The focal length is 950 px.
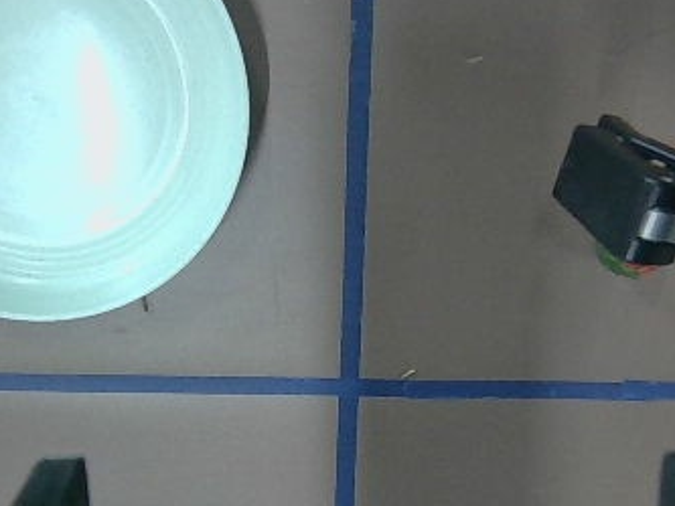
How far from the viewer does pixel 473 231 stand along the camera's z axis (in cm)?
44.8

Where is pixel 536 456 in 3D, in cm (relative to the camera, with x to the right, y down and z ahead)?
(10.1, 10.4, 48.9)

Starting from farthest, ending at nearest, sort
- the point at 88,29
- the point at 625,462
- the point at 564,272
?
the point at 625,462
the point at 564,272
the point at 88,29

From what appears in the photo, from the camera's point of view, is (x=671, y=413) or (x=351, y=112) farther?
(x=671, y=413)

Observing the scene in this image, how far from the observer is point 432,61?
42.1 cm

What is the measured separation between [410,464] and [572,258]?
0.14 meters

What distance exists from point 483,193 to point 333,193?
6.9 cm

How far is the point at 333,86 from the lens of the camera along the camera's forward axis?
0.42 meters

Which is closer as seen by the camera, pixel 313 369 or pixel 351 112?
pixel 351 112

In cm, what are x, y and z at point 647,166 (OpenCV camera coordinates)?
(9.3, -2.6, 28.9)

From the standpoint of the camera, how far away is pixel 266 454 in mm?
486

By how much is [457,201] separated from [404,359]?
3.32 inches

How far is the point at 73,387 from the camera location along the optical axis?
0.47 metres

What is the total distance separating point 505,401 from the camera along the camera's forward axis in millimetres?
478

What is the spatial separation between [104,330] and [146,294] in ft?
0.16

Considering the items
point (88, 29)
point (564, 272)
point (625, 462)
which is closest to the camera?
point (88, 29)

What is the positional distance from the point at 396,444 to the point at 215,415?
93mm

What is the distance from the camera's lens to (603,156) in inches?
12.10

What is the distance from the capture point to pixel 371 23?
0.41 m

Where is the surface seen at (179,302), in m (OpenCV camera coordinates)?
(-0.077, 0.024, 0.457)

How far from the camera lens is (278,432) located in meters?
0.48

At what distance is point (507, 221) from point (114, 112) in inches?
7.37

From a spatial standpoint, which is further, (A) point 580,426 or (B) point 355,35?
(A) point 580,426
